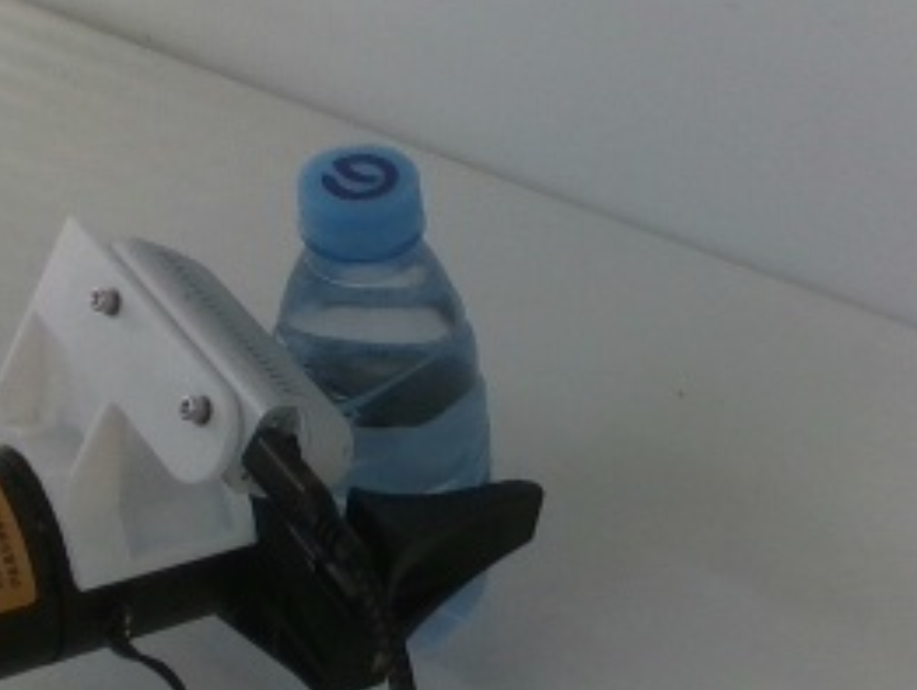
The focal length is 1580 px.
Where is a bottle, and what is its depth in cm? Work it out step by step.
Position in the image: (376, 334)
Opposite edges: (314, 160), (430, 490)
Size in the image = √((430 - 314)² + (490 - 160)²) = 350 px
Physical size ≈ 10.0 cm
Distance = focal length × physical size / size in the image = 1580 × 10.0 / 350 = 45.1 cm
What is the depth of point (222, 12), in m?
0.713
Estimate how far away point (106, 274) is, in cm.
36.9
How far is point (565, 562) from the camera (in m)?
0.534
